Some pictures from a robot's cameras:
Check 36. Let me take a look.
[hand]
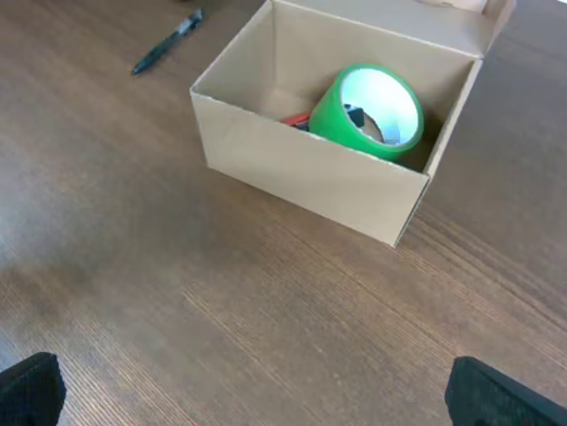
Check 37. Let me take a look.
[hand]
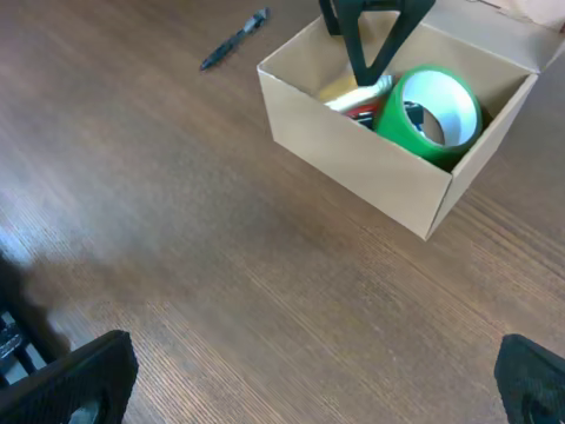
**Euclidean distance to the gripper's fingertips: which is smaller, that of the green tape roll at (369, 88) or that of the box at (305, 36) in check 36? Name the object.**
green tape roll

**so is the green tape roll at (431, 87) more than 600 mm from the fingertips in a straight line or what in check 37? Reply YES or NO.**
NO.

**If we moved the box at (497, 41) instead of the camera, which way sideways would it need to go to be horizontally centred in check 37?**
left

